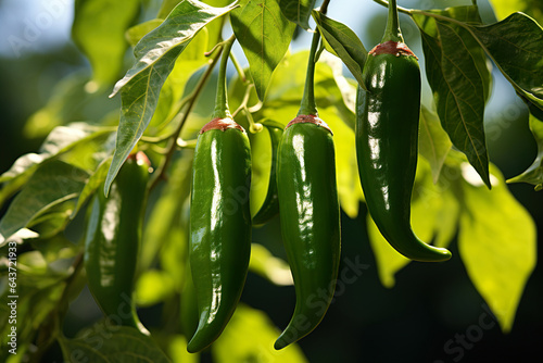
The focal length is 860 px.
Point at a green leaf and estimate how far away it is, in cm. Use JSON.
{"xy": [457, 80], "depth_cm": 38.2}
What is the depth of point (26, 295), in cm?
49.3
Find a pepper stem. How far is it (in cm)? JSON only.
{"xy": [310, 80], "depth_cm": 36.5}
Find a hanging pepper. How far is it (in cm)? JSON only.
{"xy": [308, 212], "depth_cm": 34.2}
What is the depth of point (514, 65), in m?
0.371
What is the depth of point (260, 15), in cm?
35.5
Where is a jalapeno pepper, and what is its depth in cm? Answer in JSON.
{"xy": [219, 216], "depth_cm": 35.0}
